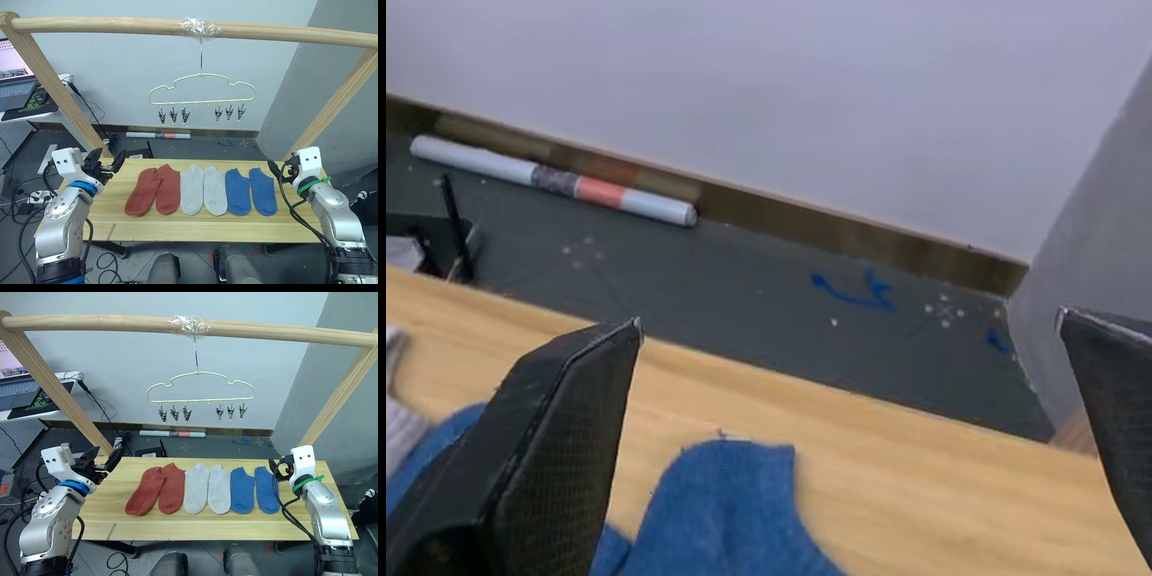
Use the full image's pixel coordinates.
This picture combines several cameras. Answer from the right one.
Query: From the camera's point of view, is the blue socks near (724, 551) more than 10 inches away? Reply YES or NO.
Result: NO.
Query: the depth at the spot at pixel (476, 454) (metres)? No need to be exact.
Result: It's roughly 0.07 metres from the lens.
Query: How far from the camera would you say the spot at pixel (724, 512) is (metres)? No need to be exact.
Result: I'd say 0.23 metres.
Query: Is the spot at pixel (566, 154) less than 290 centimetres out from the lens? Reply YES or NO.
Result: YES.
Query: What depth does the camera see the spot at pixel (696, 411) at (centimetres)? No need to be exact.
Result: 25 centimetres or so.
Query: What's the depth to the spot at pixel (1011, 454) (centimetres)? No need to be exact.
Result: Depth: 25 centimetres.
